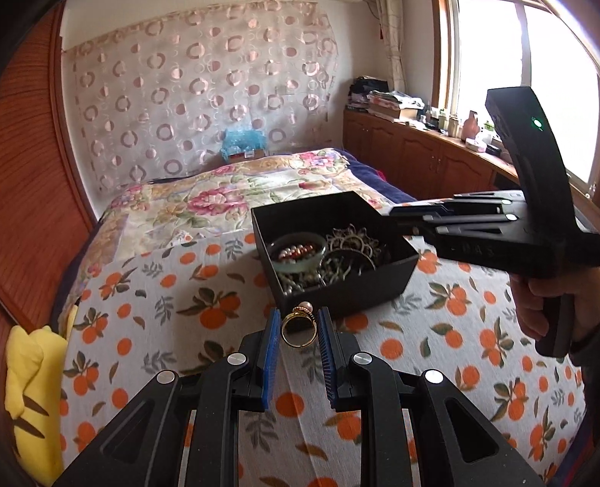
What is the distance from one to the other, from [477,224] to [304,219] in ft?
0.629

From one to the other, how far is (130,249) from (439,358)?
0.912 metres

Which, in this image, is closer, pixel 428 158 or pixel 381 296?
pixel 381 296

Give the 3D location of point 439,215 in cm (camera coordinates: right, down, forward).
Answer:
(10.5, -2.2, 15.4)

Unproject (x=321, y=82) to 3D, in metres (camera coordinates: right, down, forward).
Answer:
(0.191, -1.439, 1.719)

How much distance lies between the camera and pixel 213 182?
1.149m

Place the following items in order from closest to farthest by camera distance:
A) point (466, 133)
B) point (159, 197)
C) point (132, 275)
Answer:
point (132, 275) < point (159, 197) < point (466, 133)

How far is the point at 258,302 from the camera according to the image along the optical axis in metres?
0.222

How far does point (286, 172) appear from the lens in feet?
3.977

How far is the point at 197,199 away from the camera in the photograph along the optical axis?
101.9cm

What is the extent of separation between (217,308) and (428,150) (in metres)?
1.571

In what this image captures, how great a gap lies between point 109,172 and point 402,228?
2213 millimetres

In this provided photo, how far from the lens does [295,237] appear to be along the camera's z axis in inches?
10.99

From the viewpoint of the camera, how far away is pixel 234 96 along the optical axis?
1.606 m

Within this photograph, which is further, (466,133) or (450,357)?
(466,133)

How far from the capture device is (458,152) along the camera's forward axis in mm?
1073

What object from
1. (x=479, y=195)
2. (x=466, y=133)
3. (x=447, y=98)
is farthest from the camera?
(x=447, y=98)

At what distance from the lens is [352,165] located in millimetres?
1294

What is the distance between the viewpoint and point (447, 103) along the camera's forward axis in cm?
141.1

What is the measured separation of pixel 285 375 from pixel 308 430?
0.162ft

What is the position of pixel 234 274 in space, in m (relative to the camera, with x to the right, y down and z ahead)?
(-0.073, 0.034, 0.251)

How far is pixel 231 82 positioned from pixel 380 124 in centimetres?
124.6

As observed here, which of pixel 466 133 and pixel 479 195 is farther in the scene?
pixel 466 133
